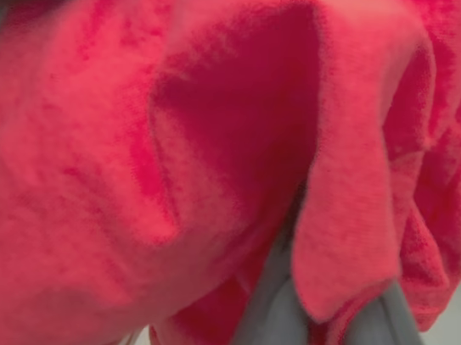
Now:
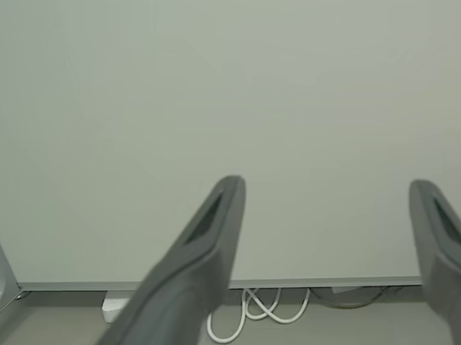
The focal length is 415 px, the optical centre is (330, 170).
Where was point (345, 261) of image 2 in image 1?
out of view
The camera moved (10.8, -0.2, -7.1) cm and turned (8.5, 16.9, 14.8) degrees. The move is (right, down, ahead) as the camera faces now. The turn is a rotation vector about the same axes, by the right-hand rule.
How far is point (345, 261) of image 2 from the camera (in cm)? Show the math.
Same point in image 1: out of view, so can't triangulate
Depth by eye ~ 77.1 cm
